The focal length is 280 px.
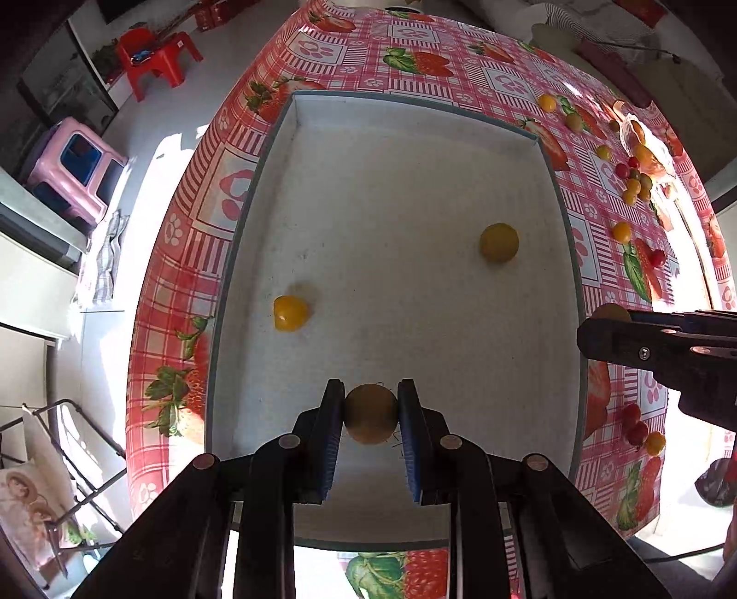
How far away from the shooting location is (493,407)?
0.154 meters

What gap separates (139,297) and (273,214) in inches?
3.97

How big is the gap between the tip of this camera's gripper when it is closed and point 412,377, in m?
0.033

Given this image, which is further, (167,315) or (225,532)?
(167,315)

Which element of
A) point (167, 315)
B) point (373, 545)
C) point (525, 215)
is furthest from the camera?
point (525, 215)

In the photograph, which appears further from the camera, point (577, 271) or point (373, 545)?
point (577, 271)

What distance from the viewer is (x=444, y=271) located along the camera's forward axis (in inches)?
6.72

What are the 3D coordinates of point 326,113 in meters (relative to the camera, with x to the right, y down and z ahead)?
(-0.036, -0.160, 0.183)

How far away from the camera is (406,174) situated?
18.6cm

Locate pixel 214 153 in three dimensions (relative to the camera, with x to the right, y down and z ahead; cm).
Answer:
(-10.6, -10.9, 14.8)

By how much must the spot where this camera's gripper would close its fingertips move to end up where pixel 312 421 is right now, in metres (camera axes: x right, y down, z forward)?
(-0.019, 0.001, -0.041)

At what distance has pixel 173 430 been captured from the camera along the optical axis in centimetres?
12.3

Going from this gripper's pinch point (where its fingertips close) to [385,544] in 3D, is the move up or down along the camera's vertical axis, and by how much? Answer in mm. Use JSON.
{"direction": "down", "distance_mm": 79}

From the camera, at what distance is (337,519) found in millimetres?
129

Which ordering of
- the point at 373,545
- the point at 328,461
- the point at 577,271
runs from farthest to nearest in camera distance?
the point at 577,271
the point at 373,545
the point at 328,461

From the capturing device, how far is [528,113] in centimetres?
22.7

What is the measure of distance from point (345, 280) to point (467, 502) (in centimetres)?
13.4

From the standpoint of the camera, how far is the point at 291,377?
0.150 metres

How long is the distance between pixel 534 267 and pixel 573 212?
93mm

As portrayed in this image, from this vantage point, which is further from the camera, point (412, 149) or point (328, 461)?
point (412, 149)

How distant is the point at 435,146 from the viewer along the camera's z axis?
19.6cm

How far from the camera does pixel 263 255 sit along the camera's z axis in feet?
0.538

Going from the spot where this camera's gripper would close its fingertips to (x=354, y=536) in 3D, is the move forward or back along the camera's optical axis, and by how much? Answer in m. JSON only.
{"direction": "back", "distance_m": 0.018}

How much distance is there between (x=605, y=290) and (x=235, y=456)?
0.304 m

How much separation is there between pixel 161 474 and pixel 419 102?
30.3 centimetres

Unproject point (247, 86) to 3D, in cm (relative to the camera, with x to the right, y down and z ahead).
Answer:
(-10.1, -18.6, 16.0)

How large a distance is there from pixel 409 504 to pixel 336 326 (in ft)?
0.372
